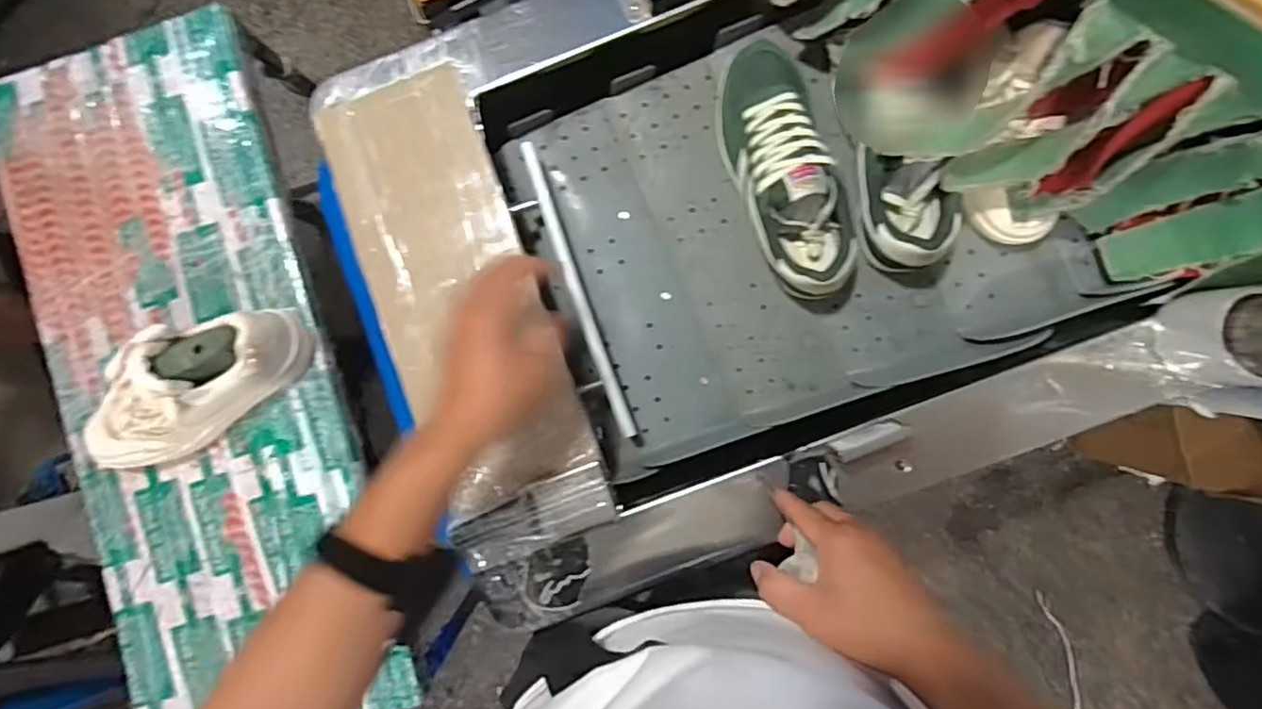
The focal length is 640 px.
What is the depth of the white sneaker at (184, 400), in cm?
68.5
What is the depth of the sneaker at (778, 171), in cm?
63.0
